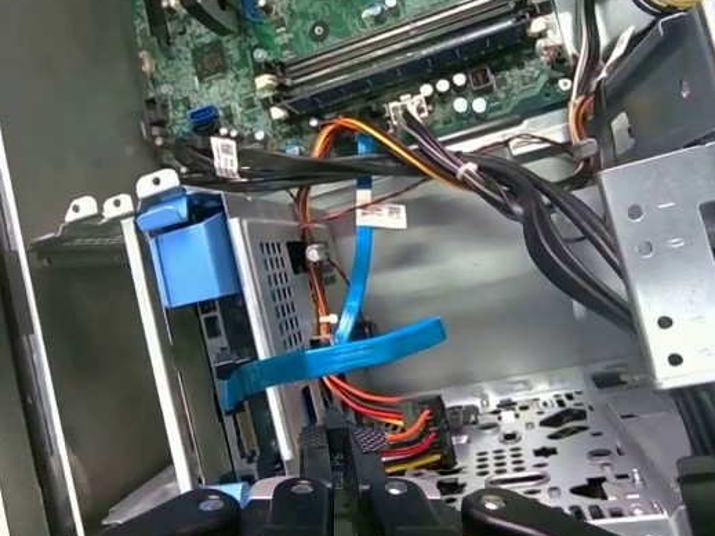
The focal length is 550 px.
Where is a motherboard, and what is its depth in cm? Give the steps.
Position in the image: (285, 17)
Opposite edges: (135, 29), (556, 29)
Apparent span = 556 − 135 = 421 px
Real span ≈ 25.9 cm
Depth = focal length × real span ÷ apparent span = 550 × 25.9 ÷ 421 = 33.8 cm
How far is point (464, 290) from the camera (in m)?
0.322
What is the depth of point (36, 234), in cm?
21.7
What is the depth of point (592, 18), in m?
0.280
